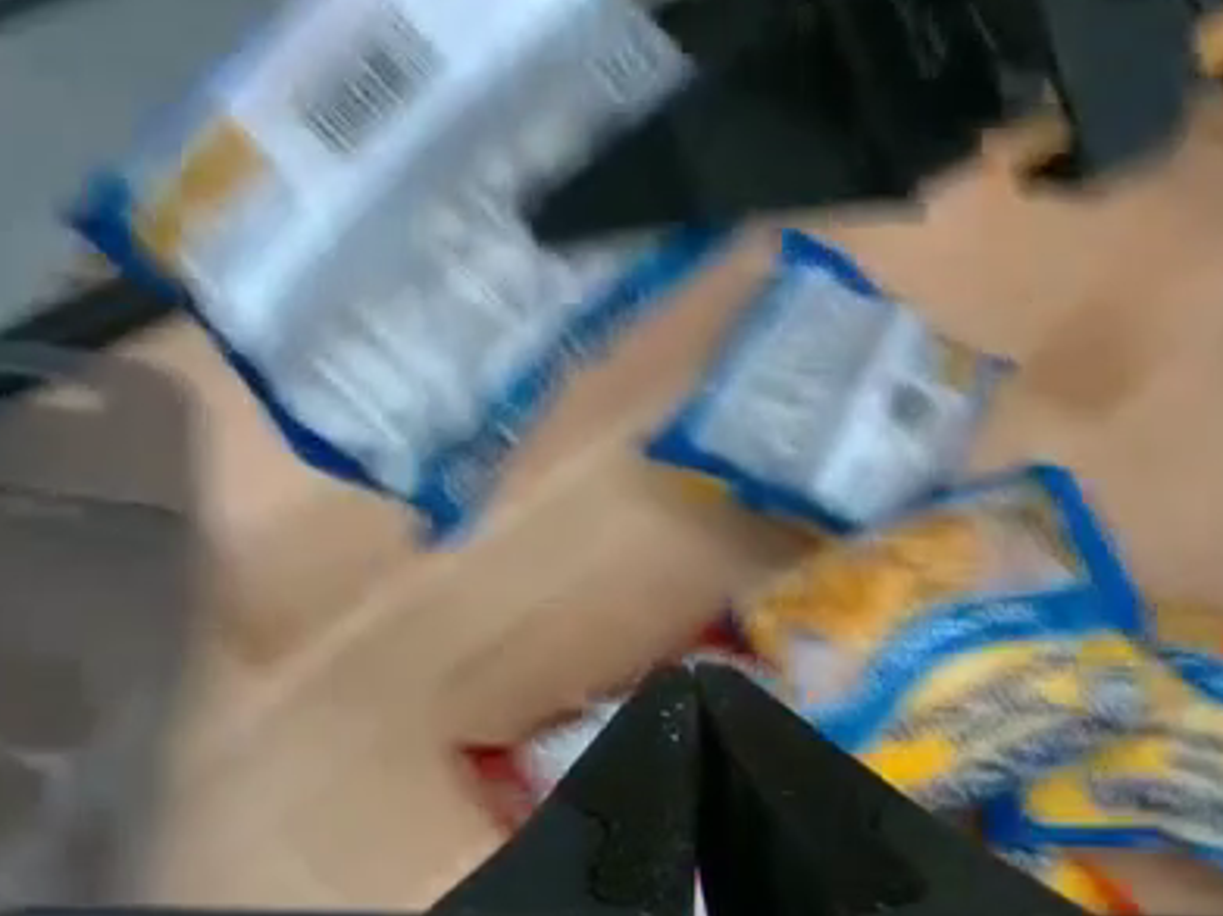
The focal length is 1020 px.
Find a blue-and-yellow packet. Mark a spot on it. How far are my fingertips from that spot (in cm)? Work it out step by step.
Where the fingertips would meet: at (685, 703), depth: about 11.0 cm
Blue-and-yellow packet: at (946, 636), depth: about 35.4 cm
Ahead = object depth - fingertip depth = 35.4 - 11.0 = 24.4 cm
Right of the fingertips: about 11.4 cm
Down from the fingertips: about 1.9 cm
Distance = sqrt(ahead^2 + right^2 + down^2) = sqrt(24.4^2 + 11.4^2 + 1.9^2) = 27.0 cm
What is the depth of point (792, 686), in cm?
36.2
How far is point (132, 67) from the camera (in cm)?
154.2
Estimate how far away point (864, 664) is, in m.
0.357
